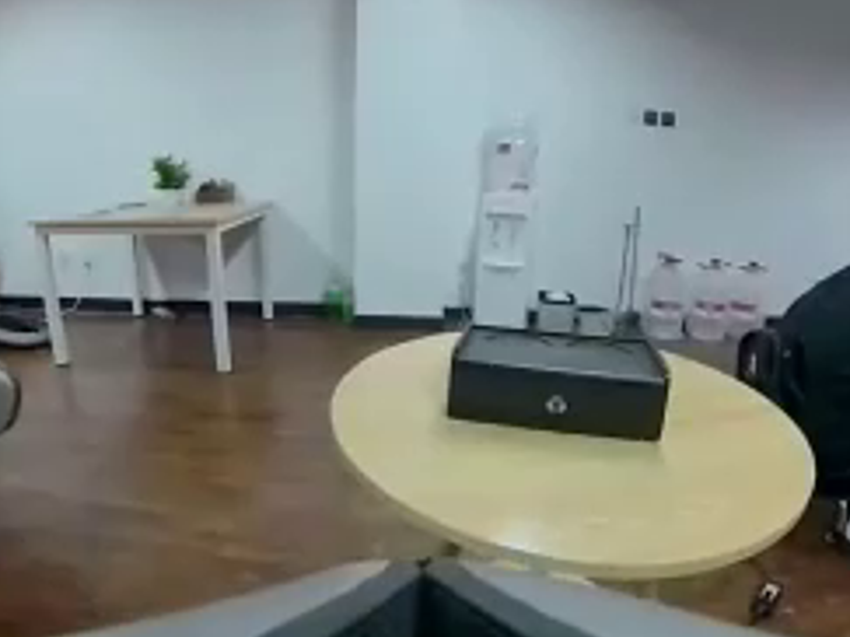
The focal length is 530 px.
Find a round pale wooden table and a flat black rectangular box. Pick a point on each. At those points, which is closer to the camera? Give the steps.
Round pale wooden table: at (484, 477), depth ≈ 46.9 cm
Flat black rectangular box: at (561, 386), depth ≈ 54.4 cm
Compare the depths: 46.9 < 54.4
Answer: round pale wooden table
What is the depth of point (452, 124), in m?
2.850
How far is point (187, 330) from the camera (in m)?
2.936
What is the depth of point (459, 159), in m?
2.957
